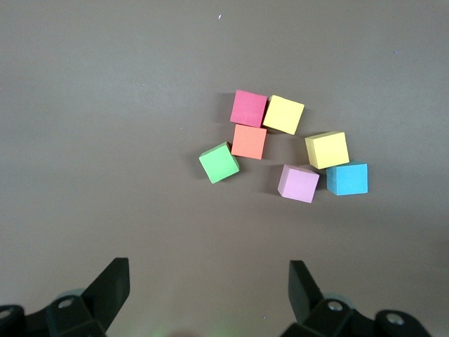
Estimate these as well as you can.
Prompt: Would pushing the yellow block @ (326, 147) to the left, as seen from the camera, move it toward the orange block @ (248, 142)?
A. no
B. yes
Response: B.

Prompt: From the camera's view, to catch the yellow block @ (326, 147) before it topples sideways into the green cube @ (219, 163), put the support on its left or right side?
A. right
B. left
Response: B.

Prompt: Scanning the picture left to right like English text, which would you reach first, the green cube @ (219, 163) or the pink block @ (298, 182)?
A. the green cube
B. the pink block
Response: A.

